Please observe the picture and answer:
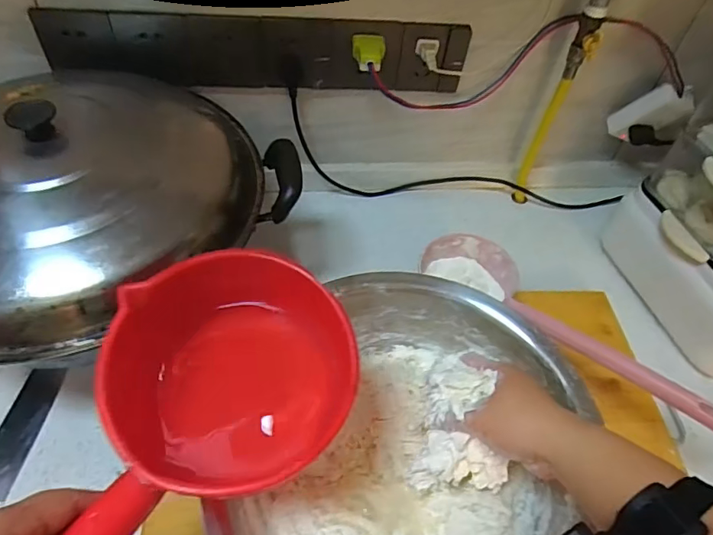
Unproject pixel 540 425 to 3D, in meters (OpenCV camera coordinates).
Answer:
(0.134, 0.115, 0.364)

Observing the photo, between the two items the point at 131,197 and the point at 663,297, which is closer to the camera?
the point at 131,197

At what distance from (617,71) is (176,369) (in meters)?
0.684

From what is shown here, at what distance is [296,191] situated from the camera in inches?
20.27

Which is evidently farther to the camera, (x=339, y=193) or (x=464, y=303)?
(x=339, y=193)

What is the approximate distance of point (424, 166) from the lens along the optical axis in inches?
32.44

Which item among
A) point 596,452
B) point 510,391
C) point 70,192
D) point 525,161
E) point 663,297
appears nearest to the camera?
point 596,452

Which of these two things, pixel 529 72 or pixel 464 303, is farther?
pixel 529 72

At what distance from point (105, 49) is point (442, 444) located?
0.572m

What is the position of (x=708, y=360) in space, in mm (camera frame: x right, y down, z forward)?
(440, 116, 626)

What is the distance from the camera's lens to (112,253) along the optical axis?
414mm

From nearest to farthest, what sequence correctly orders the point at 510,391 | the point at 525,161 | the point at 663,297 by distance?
1. the point at 510,391
2. the point at 663,297
3. the point at 525,161

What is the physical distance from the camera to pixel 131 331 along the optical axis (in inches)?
13.50

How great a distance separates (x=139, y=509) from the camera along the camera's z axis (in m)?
0.280

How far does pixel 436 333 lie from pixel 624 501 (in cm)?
27.0

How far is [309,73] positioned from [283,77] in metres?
0.035

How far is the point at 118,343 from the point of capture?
1.074 ft

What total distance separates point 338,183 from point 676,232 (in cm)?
46.4

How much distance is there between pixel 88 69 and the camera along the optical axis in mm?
602

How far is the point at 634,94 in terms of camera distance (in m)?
0.738

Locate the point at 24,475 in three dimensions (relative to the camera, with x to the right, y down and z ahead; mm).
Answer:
(-334, 209, 504)

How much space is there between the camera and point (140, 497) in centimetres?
28.2

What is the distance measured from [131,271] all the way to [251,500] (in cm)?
23.0
